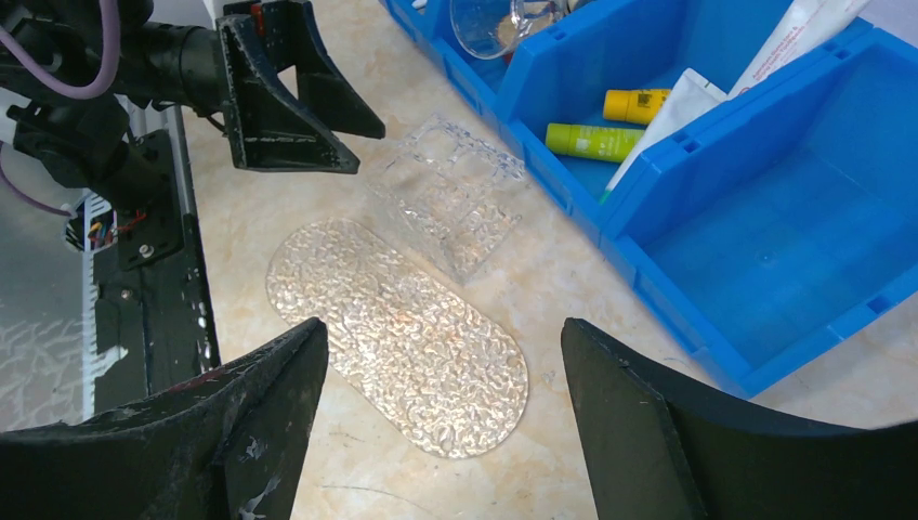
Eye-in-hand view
Operator: Should the jaws be shifted right to match up with the white toothpaste tube located at column 808, row 29? Reply YES or NO.
Robot: YES
Operator: Is the blue bin located at column 731, row 259 left or right of the gripper, and by how much? Tell me briefly.
Robot: Close to 23.3 cm to the right.
Operator: How much approach distance remains between the fingertips and the white toothpaste tube located at column 808, row 29? Tell me briefly.
Robot: Roughly 28.1 cm.
Operator: How far must the end effector move forward until its tips are level with the blue bin located at column 731, row 259? Tell me briefly.
Robot: Close to 17.4 cm.
